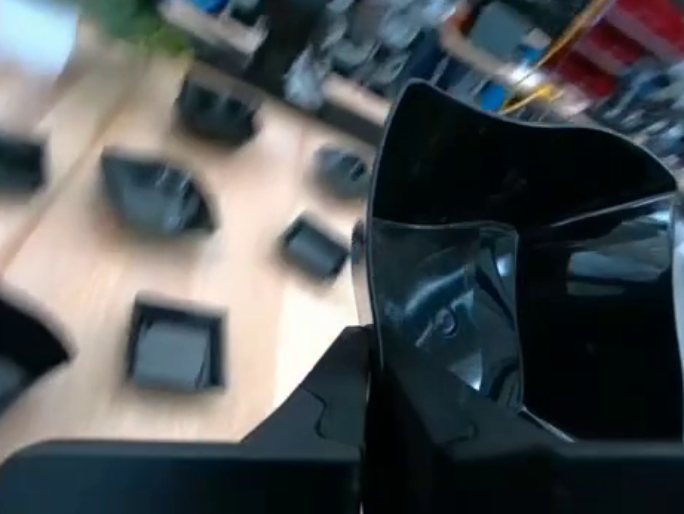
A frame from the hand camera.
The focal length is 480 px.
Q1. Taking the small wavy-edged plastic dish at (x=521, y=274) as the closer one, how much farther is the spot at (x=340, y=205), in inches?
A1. 15 in.

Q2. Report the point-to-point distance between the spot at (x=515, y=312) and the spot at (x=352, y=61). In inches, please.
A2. 90 in.

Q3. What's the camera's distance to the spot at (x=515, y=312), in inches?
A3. 6 in.

